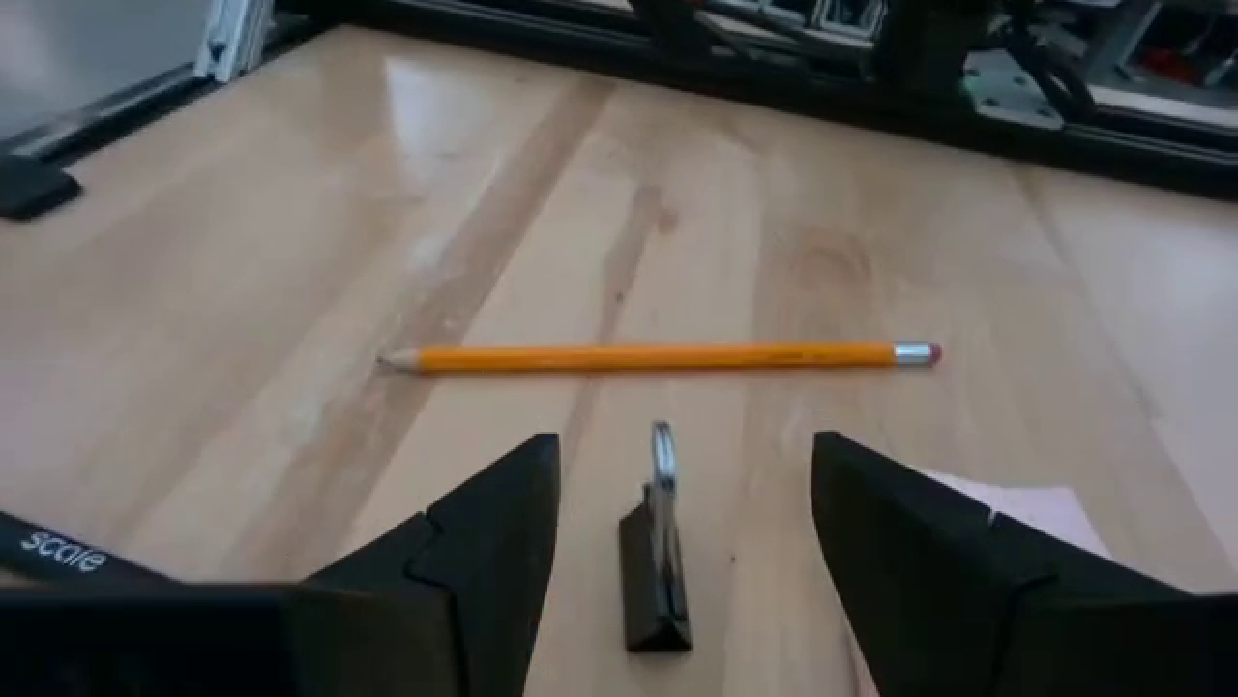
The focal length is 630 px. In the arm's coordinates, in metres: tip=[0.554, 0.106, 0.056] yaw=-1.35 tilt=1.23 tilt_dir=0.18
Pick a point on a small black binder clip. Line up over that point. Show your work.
Small black binder clip: pixel (656, 552)
Spot straight below the gripper: (647, 592)
Gap right in the picture ≈ 0.002 m
Gap up in the picture ≈ 0.010 m
Picture right, in the arm's axes = (cos(yaw), sin(yaw)) = (cos(-1.35), sin(-1.35)) = (0.219, -0.976)
Picture up, in the arm's axes = (-sin(yaw), cos(yaw)) = (0.976, 0.219)
Move = gap right × picture right + gap up × picture up = 0.002 × (0.219, -0.976) + 0.010 × (0.976, 0.219) = (0.010, 0.000) m
Goal = tip + move = (0.554, 0.106) + (0.010, 0.000) = (0.564, 0.106) m
Length of the move = √(0.010² + 0.000²) = 0.010 m
Lined up before the move (within 0.02 m)? 0.010 < 0.02, so yes
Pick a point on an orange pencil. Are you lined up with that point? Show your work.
Orange pencil: pixel (658, 357)
Spot straight below the gripper: (647, 592)
Gap right in the picture ≈ 0.006 m
Gap up in the picture ≈ 0.083 m
Picture right, in the arm's axes = (cos(yaw), sin(yaw)) = (cos(-1.35), sin(-1.35)) = (0.219, -0.976)
Picture up, in the arm's axes = (-sin(yaw), cos(yaw)) = (0.976, 0.219)
Move = gap right × picture right + gap up × picture up = 0.006 × (0.219, -0.976) + 0.083 × (0.976, 0.219) = (0.082, 0.012) m
Goal = tip + move = (0.554, 0.106) + (0.082, 0.012) = (0.636, 0.118) m
Length of the move = √(0.082² + 0.012²) = 0.083 m
Lined up (within 0.02 m)? 0.083 ≥ 0.02, so no
